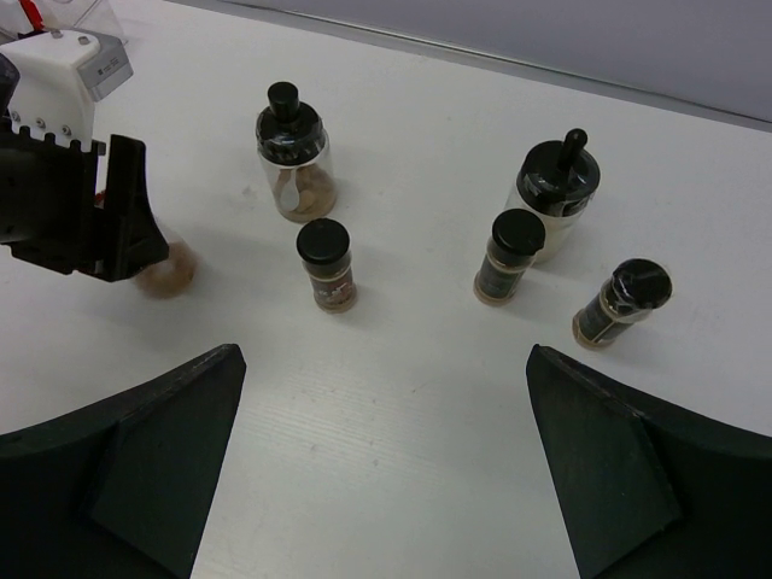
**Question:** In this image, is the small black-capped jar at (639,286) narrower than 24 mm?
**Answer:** No

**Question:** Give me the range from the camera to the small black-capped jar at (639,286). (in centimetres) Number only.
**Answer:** 33.8

